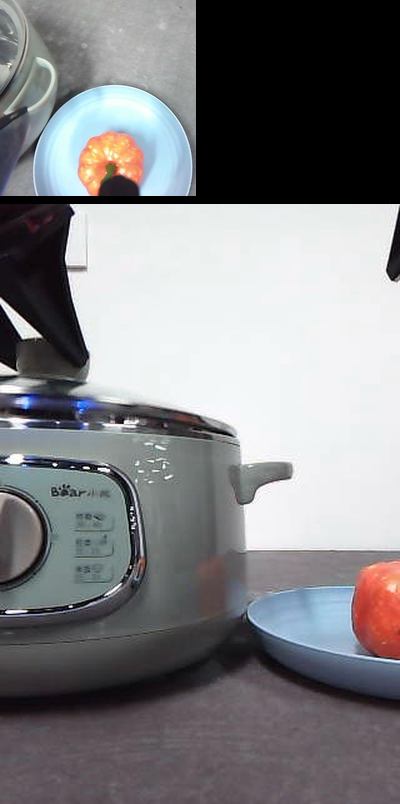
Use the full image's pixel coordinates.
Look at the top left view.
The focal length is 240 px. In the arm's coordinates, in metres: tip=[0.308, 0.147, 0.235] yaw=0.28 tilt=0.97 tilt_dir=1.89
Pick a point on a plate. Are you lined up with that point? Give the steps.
Plate: at (153, 116)
Going straight down, the gripper lands at: (120, 173)
Error right in the picture ≈ 0.046 m
Error up in the picture ≈ 0.085 m
Picture right, in the arm's axes = (cos(yaw), sin(yaw)) = (cos(0.28), sin(0.28)) = (0.961, 0.276)
Picture up, in the arm's axes = (-sin(yaw), cos(yaw)) = (-0.276, 0.961)
Move = error right · picture right + error up · picture up = 0.046 · (0.961, 0.276) + 0.085 · (-0.276, 0.961) = (0.021, 0.094) m
New position = tip + move = (0.308, 0.147) + (0.021, 0.094) = (0.329, 0.241) m
Length of the move = √(0.021² + 0.094²) = 0.096 m
Lined up (within 0.02 m)? 0.096 ≥ 0.02, so no
